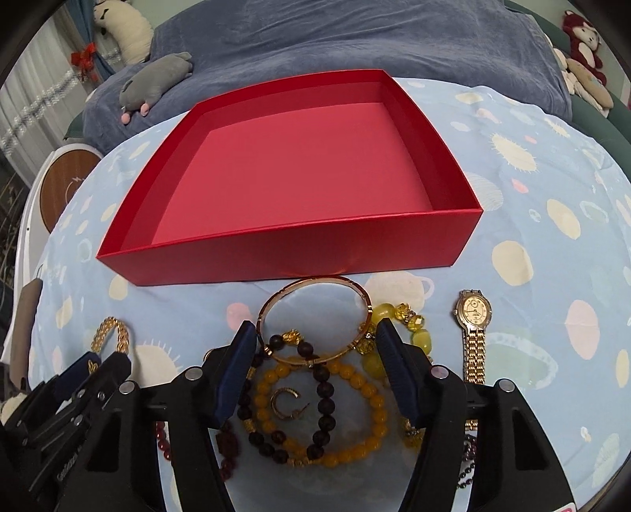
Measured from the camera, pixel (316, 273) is 14 cm away.
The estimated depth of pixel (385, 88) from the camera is 22 cm.
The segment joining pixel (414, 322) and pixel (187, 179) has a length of 25 cm.
